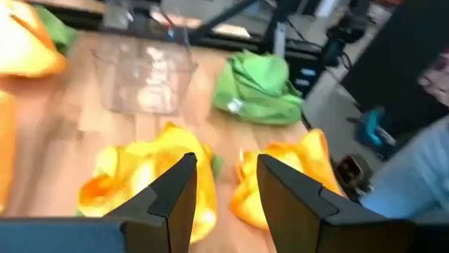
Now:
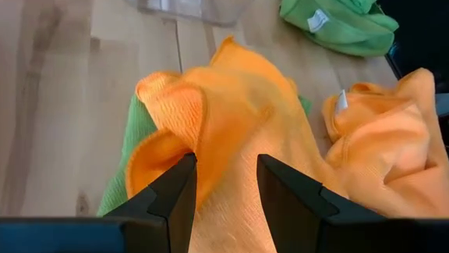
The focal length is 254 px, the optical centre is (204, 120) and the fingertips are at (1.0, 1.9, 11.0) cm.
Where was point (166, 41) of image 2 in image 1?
[127, 129]
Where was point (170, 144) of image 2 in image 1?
[108, 181]
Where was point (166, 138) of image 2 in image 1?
[105, 178]
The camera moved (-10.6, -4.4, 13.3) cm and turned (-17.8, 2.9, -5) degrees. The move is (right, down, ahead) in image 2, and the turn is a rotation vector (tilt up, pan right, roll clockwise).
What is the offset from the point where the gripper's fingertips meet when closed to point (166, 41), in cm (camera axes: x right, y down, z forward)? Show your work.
Match in image 1: (127, 129)
Lens distortion: small
With the camera's turn undone = (127, 129) rotated by (17.8, -2.9, 5) degrees = (112, 40)
Disparity in x = 112 - 166 = -54 px
Pixels from centre = 112 - 204 = -92 px
Depth = (focal length * move right - pixels from centre * move ahead) / disparity = (254 * (-10.6) - (-92) * 13.3) / (-54) = (-2692.4 - (-1223.6)) / (-54) = -1468.8 / (-54) = 27.2 cm
Right of the camera = (x - centre x) * depth / focal length = (166 - 204) * 27.2 / 254 = -4.1 cm
Down from the camera = (y - centre y) * depth / focal length = (41 - 120) * 27.2 / 254 = -8.5 cm
From the fingertips = (right, down, depth) - fingertips = (-4.1, -8.5, 27.2) - (1.0, 1.9, 11.0) = (-5.1, -10.4, 16.2) cm
If I closed now, would that point be between the fingertips? no
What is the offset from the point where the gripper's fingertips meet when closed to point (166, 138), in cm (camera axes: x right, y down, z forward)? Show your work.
Match in image 1: (105, 178)
Lens distortion: small
With the camera's turn undone = (105, 178) rotated by (17.8, -2.9, 5) degrees = (90, 89)
Disparity in x = 90 - 166 = -76 px
Pixels from centre = 90 - 204 = -114 px
Depth = (focal length * move right - pixels from centre * move ahead) / disparity = (254 * (-10.6) - (-114) * 13.3) / (-76) = (-2692.4 - (-1516.2)) / (-76) = -1176.2 / (-76) = 15.5 cm
Right of the camera = (x - centre x) * depth / focal length = (166 - 204) * 15.5 / 254 = -2.3 cm
Down from the camera = (y - centre y) * depth / focal length = (138 - 120) * 15.5 / 254 = 1.1 cm
From the fingertips = (right, down, depth) - fingertips = (-2.3, 1.1, 15.5) - (1.0, 1.9, 11.0) = (-3.3, -0.8, 4.5) cm
If I closed now, would that point be between the fingertips? no
